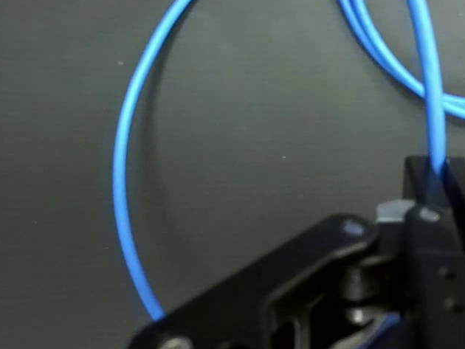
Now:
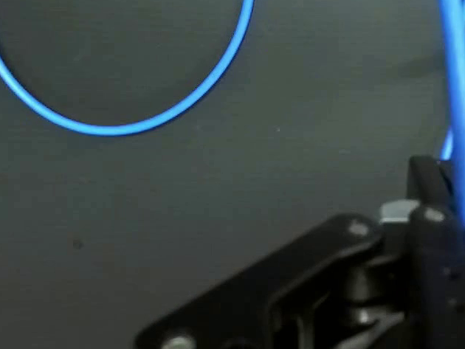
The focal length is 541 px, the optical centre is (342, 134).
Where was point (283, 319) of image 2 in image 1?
on the gripper
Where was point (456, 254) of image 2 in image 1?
on the gripper
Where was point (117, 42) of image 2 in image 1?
out of view
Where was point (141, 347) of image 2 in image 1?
on the gripper
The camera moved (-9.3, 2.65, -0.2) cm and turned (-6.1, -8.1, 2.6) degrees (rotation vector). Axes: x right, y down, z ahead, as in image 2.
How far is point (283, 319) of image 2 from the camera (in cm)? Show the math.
Same point in image 1: it moves with the camera, so can't triangulate
Depth by eye ≈ 9.7 cm
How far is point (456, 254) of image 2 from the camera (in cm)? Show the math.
Same point in image 1: it moves with the camera, so can't triangulate
Depth by eye ≈ 10.5 cm
